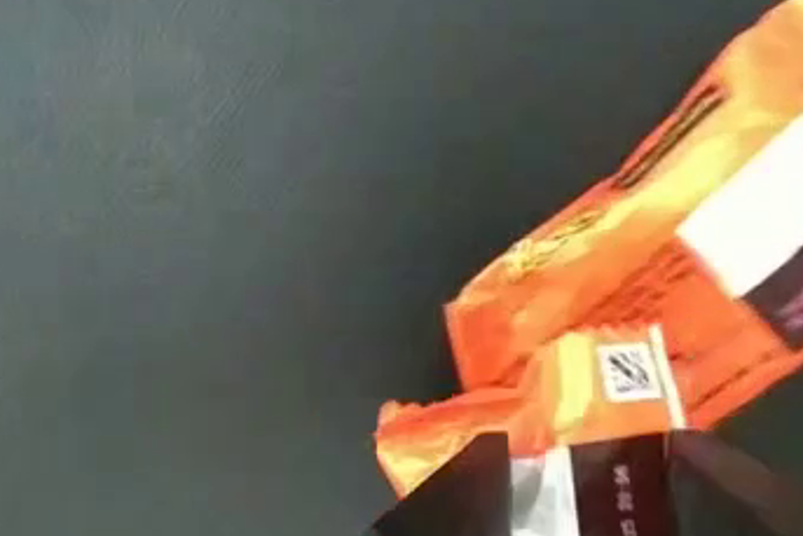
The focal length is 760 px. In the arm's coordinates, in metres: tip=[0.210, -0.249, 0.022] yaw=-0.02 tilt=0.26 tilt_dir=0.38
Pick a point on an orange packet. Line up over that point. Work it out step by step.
Orange packet: at (698, 356)
Spot straight below the gripper: (583, 471)
Error right in the image: about 0.023 m
Error up in the image: about 0.012 m
Image right, in the arm's axes = (cos(yaw), sin(yaw)) = (cos(-0.02), sin(-0.02)) = (1.000, -0.020)
Image up, in the arm's axes = (-sin(yaw), cos(yaw)) = (0.020, 1.000)
Move = error right * image right + error up * image up = 0.023 * (1.000, -0.020) + 0.012 * (0.020, 1.000) = (0.023, 0.012) m
Target = tip + move = (0.210, -0.249) + (0.023, 0.012) = (0.233, -0.237) m
Length of the move = sqrt(0.023^2 + 0.012^2) = 0.026 m
Lined up to begin with (within 0.02 m)? 0.026 >= 0.02, so no
